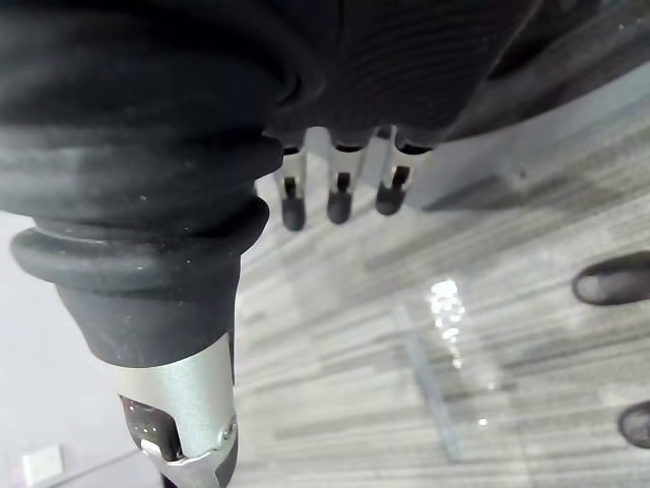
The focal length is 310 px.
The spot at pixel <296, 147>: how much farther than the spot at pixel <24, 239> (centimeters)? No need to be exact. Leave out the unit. 6
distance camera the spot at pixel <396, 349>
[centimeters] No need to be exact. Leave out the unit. 65
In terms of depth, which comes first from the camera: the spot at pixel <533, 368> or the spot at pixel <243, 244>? spot at pixel <243, 244>
